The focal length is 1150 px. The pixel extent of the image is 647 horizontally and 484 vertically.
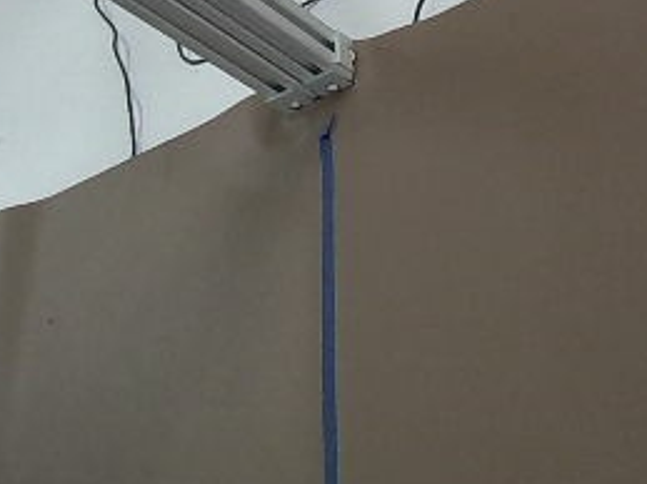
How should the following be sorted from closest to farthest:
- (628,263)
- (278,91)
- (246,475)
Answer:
(628,263) → (246,475) → (278,91)

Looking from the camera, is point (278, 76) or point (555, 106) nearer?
point (555, 106)

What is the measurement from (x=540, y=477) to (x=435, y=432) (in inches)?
2.83

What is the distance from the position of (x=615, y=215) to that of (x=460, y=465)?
0.510 ft

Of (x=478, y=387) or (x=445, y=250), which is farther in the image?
(x=445, y=250)

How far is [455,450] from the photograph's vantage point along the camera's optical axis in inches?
24.44

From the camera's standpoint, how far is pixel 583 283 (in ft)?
1.976

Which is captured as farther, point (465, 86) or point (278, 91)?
point (278, 91)

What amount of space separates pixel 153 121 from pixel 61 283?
0.779 feet

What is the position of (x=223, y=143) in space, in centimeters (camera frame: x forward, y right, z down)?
(84.0, -7.2, -7.2)

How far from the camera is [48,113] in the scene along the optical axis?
48.21 inches

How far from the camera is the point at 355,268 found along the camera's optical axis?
2.343ft

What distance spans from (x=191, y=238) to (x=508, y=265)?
27.3cm

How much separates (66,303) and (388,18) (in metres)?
0.338

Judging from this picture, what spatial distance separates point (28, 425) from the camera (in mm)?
879

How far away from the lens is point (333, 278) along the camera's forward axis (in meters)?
0.724

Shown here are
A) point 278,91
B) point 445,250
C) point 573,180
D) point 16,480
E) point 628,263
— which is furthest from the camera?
point 16,480

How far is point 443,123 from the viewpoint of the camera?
705 mm

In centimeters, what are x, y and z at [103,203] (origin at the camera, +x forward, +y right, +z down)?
(91.3, -17.0, -3.1)

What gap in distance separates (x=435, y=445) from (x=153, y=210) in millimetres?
330

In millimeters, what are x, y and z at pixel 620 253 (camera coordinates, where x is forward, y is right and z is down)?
(594, 155, 6)

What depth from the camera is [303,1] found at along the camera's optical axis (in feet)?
3.315

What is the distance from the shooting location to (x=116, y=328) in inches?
33.43
